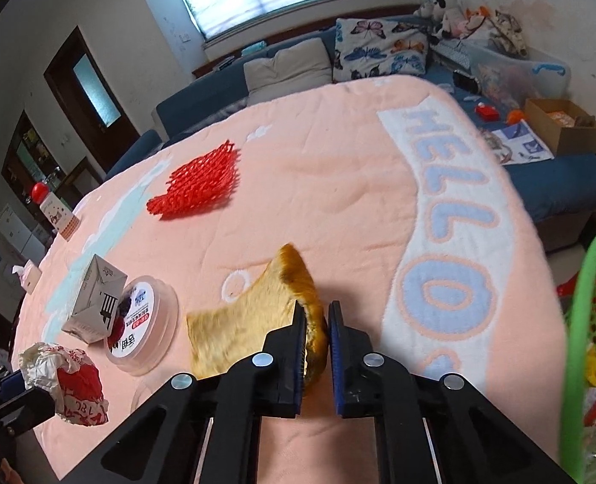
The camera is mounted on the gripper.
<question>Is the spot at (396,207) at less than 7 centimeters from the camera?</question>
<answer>No.</answer>
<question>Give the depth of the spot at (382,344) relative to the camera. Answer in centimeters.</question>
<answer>About 12.6 centimeters.</answer>
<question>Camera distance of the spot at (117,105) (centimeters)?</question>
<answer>About 183.7 centimeters.</answer>
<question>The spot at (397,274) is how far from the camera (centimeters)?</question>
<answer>About 14.9 centimeters.</answer>
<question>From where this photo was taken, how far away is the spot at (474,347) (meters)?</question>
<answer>About 0.104 meters.</answer>
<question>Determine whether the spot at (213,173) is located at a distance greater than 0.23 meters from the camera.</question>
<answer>Yes.</answer>
